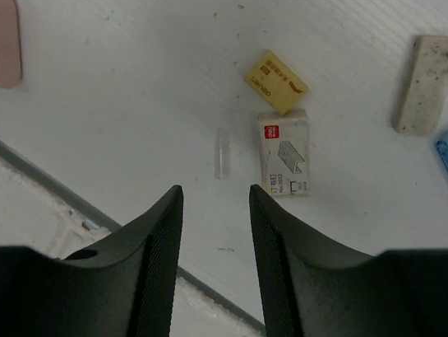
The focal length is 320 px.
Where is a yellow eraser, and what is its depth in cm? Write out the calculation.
Position in the image: (274, 81)
Edges: (257, 65), (295, 100)
Span in the image = sqrt((295 - 257)**2 + (100 - 65)**2) = 52 px
True span ~ 3.0 cm
Depth = focal length * true span / span in the image = 320 * 3.0 / 52 = 18.5 cm
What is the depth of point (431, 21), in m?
0.170
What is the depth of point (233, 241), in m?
0.245
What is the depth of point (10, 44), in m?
0.208
